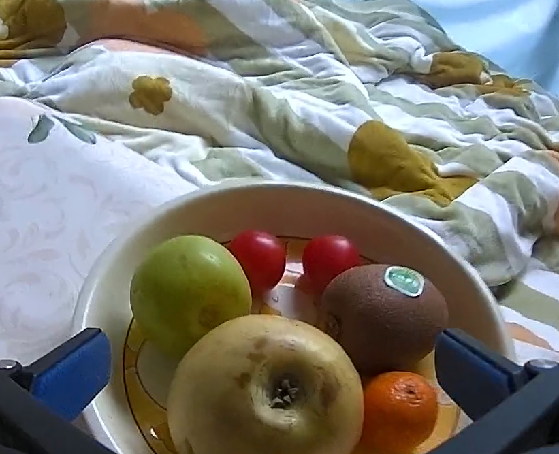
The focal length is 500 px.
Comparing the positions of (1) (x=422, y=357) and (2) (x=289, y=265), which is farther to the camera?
(2) (x=289, y=265)

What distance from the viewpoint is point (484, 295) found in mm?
233

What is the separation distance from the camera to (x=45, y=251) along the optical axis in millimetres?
255

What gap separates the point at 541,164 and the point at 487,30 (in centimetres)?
72.2

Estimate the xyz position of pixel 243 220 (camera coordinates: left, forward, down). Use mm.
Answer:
(19, 270, -3)

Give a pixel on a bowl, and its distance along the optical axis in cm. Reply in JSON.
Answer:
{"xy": [109, 296], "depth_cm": 21.1}

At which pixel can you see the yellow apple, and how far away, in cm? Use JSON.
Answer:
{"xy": [265, 394], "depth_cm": 15.2}

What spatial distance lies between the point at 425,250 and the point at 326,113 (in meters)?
0.441

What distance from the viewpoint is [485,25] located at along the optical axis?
1.205 meters

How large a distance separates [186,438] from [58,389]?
2.78 inches

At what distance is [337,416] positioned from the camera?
15.4 centimetres

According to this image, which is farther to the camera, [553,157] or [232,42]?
[232,42]

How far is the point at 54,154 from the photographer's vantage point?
319 mm

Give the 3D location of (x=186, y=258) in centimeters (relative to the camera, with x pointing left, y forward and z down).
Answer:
(3.7, 20.1, 1.3)

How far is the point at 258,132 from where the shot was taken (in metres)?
0.673

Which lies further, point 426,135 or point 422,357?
point 426,135

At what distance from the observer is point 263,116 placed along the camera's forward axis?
0.676m

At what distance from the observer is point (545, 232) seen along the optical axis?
2.038ft

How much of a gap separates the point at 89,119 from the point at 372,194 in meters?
0.392
